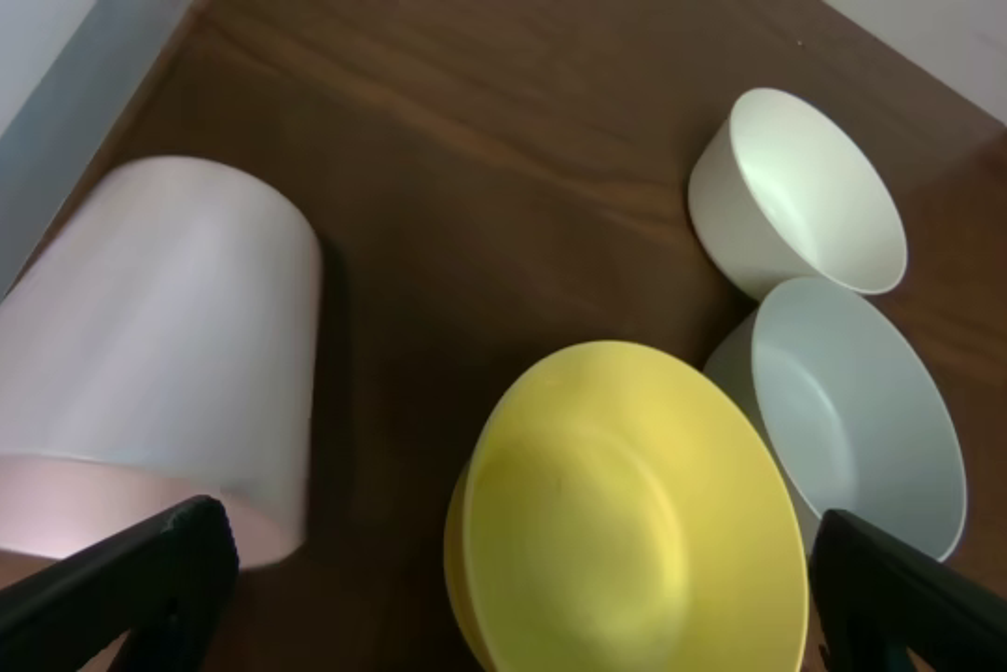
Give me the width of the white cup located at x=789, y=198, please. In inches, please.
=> Around 4.3 inches
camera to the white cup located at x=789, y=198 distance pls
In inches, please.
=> Around 13.8 inches
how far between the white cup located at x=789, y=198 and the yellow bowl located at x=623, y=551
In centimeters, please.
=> Around 24.0 centimeters
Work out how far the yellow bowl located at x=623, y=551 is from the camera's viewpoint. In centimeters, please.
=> Around 21.5 centimeters
